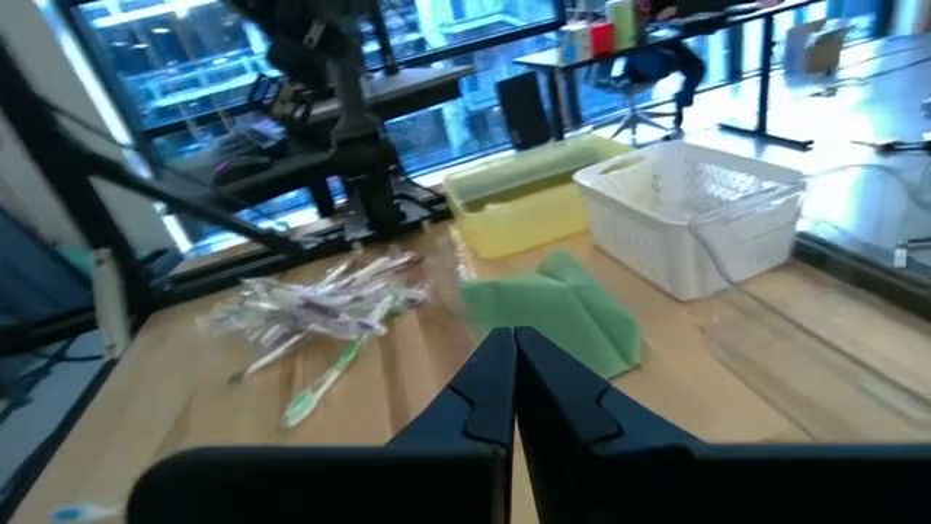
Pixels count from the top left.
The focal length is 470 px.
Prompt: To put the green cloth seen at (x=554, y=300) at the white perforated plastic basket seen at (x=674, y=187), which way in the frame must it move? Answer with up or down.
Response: Up

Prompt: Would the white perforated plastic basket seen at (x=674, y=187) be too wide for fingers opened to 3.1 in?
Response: Yes

